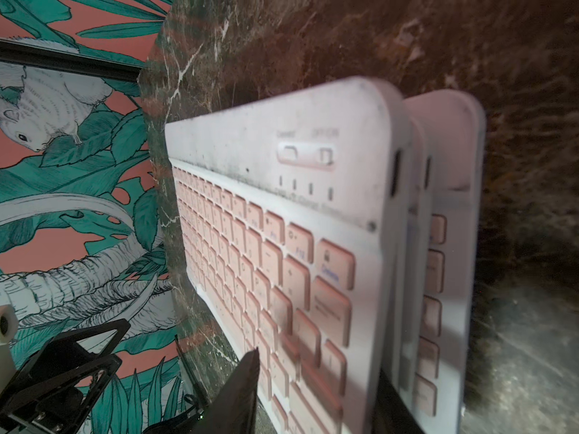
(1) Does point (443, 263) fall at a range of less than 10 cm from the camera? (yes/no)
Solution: yes
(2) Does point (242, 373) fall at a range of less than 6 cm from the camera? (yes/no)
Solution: no
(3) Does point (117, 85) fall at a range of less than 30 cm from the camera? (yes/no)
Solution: no
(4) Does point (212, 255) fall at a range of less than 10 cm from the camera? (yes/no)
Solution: no
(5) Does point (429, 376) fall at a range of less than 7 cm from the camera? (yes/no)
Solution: no
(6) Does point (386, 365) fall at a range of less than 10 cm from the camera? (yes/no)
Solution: yes
